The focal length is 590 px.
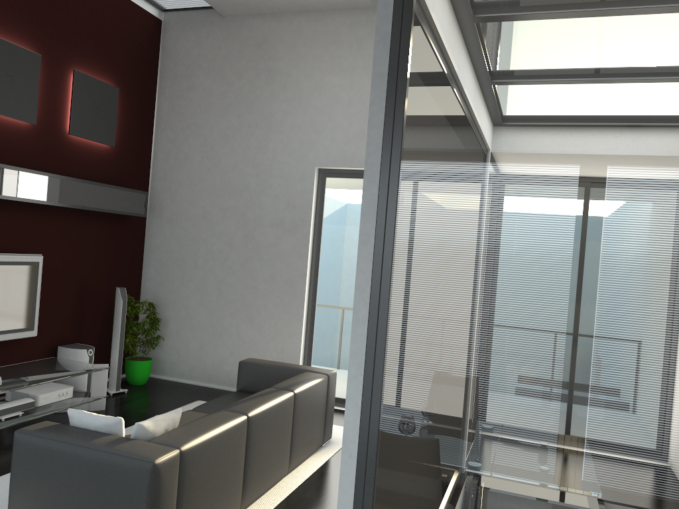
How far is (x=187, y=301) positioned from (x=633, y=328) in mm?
6304

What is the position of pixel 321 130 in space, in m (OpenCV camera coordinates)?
(-0.20, -1.42, 6.72)

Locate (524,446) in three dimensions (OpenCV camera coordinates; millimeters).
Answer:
(508, 528, 1618)

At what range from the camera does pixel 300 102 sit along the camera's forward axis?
268 inches

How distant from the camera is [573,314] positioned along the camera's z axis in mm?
1585

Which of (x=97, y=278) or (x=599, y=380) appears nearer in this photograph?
(x=599, y=380)

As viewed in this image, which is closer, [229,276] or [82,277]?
[82,277]

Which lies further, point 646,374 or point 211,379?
point 211,379

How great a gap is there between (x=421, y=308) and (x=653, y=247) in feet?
2.07

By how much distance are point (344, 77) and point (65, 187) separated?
3.18 metres

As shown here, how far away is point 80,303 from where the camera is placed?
651 centimetres

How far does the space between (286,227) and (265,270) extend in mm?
569

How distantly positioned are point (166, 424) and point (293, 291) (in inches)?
138

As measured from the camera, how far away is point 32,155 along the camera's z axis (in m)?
5.75

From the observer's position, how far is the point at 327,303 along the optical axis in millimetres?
6756

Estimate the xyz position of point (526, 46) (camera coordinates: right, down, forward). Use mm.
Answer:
(522, -579, 1639)

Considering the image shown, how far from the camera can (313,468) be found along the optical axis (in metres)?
4.71

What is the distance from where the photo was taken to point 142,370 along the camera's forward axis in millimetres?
6872

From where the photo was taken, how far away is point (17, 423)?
4851 mm

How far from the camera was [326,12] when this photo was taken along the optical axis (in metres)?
6.73

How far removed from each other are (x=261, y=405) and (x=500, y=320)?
271 cm

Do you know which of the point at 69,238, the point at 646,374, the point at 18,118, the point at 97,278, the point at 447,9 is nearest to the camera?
the point at 646,374

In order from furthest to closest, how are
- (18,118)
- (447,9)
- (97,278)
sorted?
(97,278) → (18,118) → (447,9)
